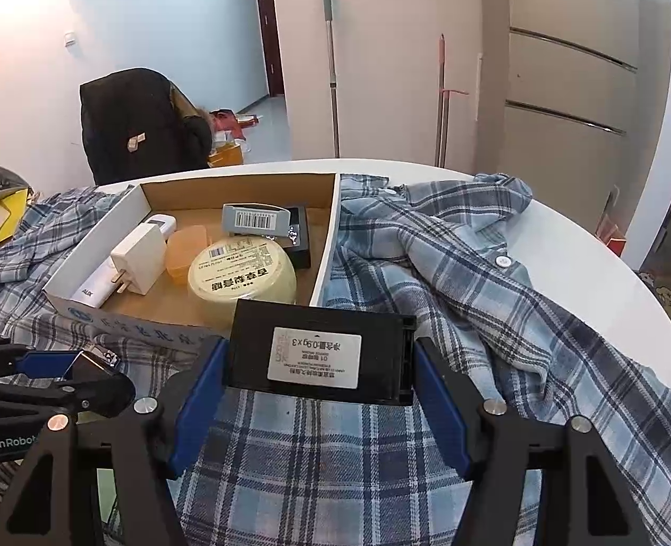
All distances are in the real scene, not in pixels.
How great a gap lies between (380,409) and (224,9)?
3835 mm

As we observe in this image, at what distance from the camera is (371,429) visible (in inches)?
6.60

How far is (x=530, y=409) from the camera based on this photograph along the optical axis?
15.3 cm

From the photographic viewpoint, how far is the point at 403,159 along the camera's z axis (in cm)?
152.3

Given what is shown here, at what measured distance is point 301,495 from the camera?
139 millimetres

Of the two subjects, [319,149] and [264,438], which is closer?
[264,438]

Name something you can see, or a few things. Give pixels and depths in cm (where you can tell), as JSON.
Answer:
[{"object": "round white table", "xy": [597, 274]}, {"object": "cardboard tray", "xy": [326, 248]}, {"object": "white label", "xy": [314, 353], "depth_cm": 11.0}, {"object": "plaid shirt", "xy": [450, 285], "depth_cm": 21.7}]

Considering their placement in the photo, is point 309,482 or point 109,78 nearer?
point 309,482

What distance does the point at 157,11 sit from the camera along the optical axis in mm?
1637

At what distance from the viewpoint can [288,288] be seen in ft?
0.653

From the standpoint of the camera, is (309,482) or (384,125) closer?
(309,482)

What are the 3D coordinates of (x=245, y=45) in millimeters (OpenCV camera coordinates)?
(-1040, -2693, 3059)

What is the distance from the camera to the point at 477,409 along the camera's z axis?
0.076 m

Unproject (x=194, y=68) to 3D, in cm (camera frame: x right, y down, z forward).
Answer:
(-126.9, -186.1, 232.9)

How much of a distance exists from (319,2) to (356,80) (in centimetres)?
42.3

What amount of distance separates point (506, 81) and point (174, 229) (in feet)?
3.435

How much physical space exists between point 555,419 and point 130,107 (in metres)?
1.616

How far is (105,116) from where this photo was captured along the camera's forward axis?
1.052 m
